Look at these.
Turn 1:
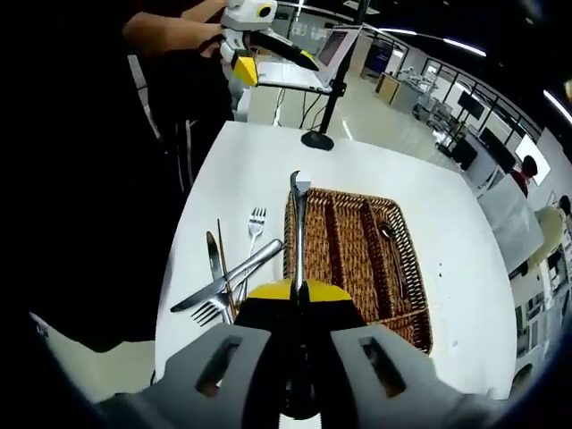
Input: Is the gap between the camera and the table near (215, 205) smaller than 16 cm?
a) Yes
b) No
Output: b) No
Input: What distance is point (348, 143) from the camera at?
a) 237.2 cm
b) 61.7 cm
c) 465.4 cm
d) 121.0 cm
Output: b) 61.7 cm
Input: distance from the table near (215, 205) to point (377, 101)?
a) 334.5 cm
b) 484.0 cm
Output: b) 484.0 cm
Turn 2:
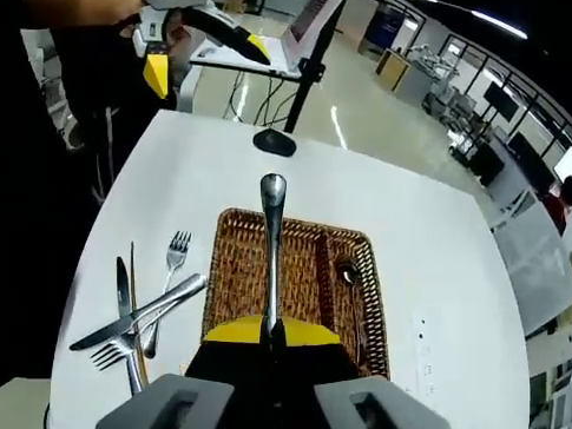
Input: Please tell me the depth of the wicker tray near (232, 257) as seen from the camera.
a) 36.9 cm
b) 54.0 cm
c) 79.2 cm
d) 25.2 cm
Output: a) 36.9 cm
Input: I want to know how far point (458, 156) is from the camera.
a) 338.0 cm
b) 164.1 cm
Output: a) 338.0 cm
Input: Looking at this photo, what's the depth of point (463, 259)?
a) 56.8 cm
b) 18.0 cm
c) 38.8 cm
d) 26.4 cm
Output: a) 56.8 cm
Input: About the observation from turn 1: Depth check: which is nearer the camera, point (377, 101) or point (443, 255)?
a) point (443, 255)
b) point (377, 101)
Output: a) point (443, 255)
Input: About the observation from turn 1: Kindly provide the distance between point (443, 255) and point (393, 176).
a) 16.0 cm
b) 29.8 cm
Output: b) 29.8 cm
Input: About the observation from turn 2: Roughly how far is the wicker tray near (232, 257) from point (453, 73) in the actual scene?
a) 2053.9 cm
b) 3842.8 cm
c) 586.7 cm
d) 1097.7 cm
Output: c) 586.7 cm
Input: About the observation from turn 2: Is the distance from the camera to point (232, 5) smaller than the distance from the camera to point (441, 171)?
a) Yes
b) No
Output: b) No
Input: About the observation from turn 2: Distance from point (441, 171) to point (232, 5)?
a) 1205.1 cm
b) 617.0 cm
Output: b) 617.0 cm
